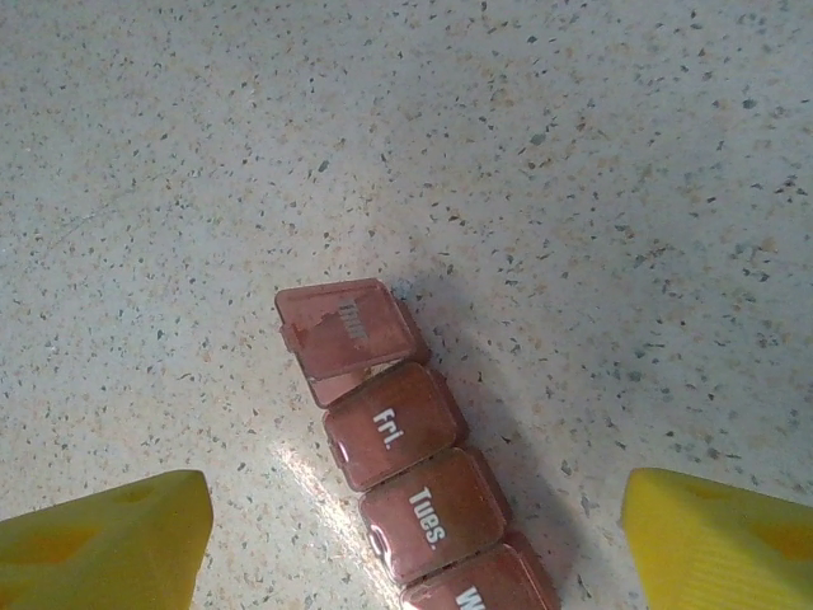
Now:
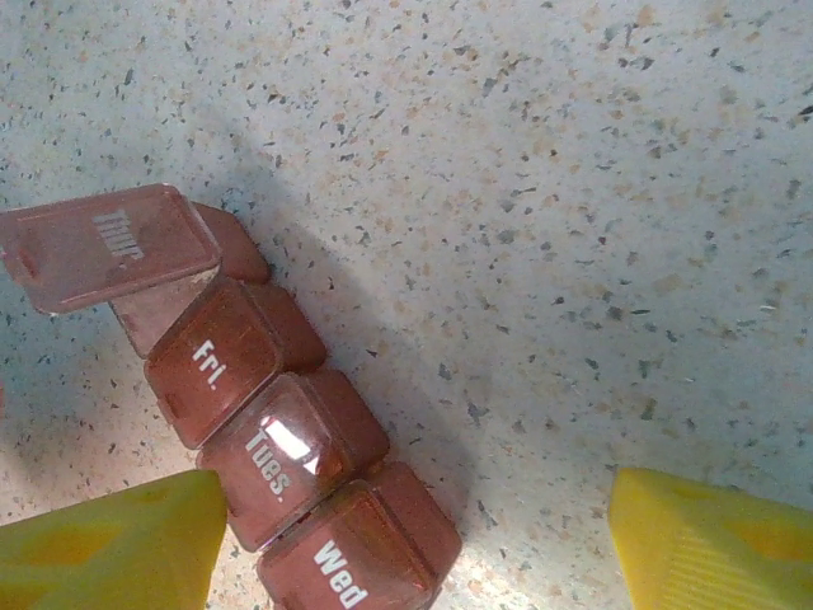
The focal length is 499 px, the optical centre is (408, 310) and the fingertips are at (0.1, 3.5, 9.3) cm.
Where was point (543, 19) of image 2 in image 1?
[690, 223]
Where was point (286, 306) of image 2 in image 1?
[445, 389]
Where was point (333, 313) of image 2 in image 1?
[477, 400]
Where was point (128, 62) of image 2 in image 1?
[325, 155]
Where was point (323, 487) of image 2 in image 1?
[473, 543]
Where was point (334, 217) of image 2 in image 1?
[492, 326]
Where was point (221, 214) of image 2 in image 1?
[393, 299]
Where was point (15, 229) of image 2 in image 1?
[289, 306]
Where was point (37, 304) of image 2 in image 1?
[305, 370]
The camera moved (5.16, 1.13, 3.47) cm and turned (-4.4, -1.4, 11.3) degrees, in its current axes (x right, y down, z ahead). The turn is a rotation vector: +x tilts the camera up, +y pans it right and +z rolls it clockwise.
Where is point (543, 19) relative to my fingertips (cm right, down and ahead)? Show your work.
In image 1: (690, 223)
Lens distortion: small
With the camera's turn undone = (690, 223) rotated by (4.4, 1.4, -11.3) degrees = (685, 124)
Parallax in x = 685 - 543 = 142 px
Pixels from centre = 685 - 408 = 277 px
Depth = (focal length * move right - pixels from centre * move ahead) / parallax = (499 * 5.16 - 277 * 3.47) / 142 = (2574.84 - 961.19) / 142 = 1613.65 / 142 = 11.4 cm
Right of the camera = (x - centre x) * depth / focal length = (543 - 408) * 11.4 / 499 = 3.1 cm
Down from the camera = (y - centre y) * depth / focal length = (19 - 310) * 11.4 / 499 = -6.6 cm
From the fingertips = (right, down, depth) - fingertips = (3.1, -6.6, 11.4) - (0.1, 3.5, 9.3) = (3.0, -10.1, 2.1) cm
If I closed now, would that point be between the fingertips? no
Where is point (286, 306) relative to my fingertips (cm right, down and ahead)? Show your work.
In image 1: (445, 389)
Lens distortion: small
With the camera's turn undone = (445, 389) rotated by (4.4, 1.4, -11.3) degrees = (468, 341)
Parallax in x = 468 - 286 = 182 px
Pixels from centre = 468 - 408 = 60 px
Depth = (focal length * move right - pixels from centre * move ahead) / parallax = (499 * 5.16 - 60 * 3.47) / 182 = (2574.84 - 208.2) / 182 = 2366.64 / 182 = 13.0 cm
Right of the camera = (x - centre x) * depth / focal length = (286 - 408) * 13.0 / 499 = -3.2 cm
Down from the camera = (y - centre y) * depth / focal length = (306 - 310) * 13.0 / 499 = -0.1 cm
From the fingertips = (right, down, depth) - fingertips = (-3.2, -0.1, 13.0) - (0.1, 3.5, 9.3) = (-3.3, -3.6, 3.7) cm
If I closed now, would that point be between the fingertips? no
